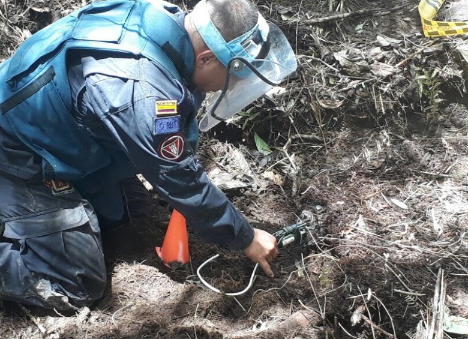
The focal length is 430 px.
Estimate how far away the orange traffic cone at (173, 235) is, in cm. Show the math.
Edges: (173, 209), (178, 266)
Real size: about 29.0 cm
Apparent size = sqrt((178 - 173)^2 + (266 - 209)^2) = 57 px
Distance from the camera = focal length * real size / apparent size = 430 * 29.0 / 57 = 218.8 cm
